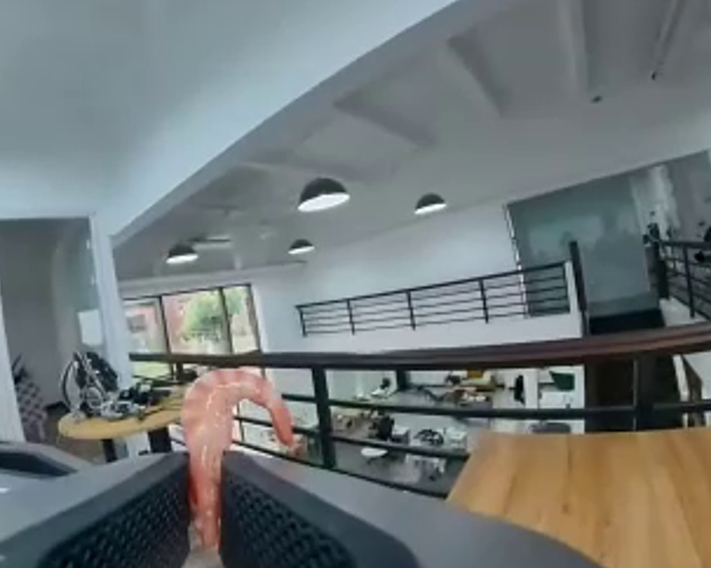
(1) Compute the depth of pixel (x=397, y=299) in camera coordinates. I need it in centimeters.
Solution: 618.3 cm from the camera.
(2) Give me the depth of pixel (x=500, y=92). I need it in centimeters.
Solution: 430.5 cm or so.
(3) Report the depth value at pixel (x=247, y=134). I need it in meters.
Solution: 1.400 m.
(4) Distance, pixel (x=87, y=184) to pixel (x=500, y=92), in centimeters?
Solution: My estimate is 465.8 cm.
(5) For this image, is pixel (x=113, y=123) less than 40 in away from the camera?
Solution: no
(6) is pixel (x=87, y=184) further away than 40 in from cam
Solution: yes
